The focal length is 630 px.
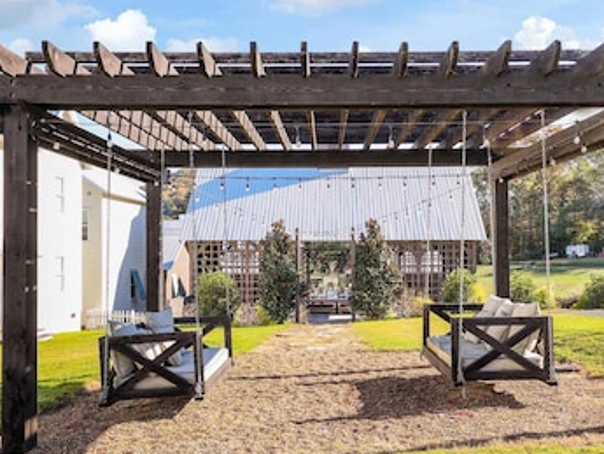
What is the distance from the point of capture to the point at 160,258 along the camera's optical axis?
9598 mm

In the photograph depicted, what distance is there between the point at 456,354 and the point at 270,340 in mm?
6308

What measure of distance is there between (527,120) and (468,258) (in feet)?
47.1

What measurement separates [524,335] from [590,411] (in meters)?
0.98

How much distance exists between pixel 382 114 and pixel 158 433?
13.1ft

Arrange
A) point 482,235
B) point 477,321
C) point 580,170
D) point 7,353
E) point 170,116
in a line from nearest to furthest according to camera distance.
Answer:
point 7,353 < point 477,321 < point 170,116 < point 482,235 < point 580,170

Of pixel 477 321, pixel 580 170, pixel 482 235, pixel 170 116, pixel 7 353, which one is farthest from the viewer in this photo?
pixel 580 170

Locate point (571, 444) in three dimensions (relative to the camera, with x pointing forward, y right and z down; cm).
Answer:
(497, 218, 175)

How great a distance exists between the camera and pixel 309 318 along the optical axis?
1889cm

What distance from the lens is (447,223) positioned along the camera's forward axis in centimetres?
2072

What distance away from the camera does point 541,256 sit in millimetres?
44038

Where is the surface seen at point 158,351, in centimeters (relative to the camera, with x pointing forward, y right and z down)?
(688, -155, 135)

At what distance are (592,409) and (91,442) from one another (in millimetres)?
4833

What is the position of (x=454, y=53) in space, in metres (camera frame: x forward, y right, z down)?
(5.06, 1.22, -1.38)

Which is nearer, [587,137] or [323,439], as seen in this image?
[323,439]

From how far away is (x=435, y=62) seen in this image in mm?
5605

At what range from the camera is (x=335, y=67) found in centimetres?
553

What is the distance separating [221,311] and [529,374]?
41.3 ft

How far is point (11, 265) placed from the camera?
533 cm

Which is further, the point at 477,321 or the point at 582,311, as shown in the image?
the point at 582,311

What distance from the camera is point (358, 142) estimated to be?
9626 mm

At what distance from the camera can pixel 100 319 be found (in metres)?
22.3

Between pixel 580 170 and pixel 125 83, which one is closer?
pixel 125 83
